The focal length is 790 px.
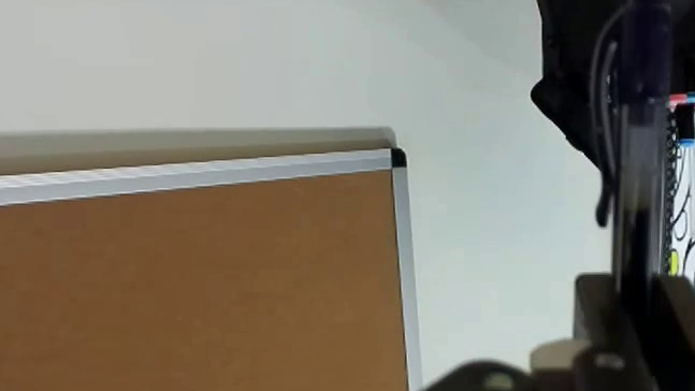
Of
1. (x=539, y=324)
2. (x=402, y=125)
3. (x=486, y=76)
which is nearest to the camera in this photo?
(x=402, y=125)

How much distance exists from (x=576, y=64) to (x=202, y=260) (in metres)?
0.337

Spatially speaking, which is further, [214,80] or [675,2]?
[214,80]

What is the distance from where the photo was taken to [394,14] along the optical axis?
0.765 m

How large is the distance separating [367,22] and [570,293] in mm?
422

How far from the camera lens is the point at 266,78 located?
0.692 m

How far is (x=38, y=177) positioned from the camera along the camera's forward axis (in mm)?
584

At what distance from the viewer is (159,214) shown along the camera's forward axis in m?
0.630

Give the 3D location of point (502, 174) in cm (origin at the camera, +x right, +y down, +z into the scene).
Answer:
(17.1, -2.4, 86.1)

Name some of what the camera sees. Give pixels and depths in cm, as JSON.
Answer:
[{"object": "pen", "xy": [646, 98], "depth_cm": 14.1}]

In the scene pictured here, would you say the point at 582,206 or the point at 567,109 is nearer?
the point at 567,109

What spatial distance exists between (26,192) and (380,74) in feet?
1.067

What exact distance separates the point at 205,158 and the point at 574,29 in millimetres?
311

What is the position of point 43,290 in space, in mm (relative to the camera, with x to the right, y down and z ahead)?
(-204, 66, 584)

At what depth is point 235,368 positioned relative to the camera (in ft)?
2.182

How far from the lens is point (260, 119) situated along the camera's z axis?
69.0 cm

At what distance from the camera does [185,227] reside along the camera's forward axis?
2.108 ft

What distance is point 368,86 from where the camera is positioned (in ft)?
2.469
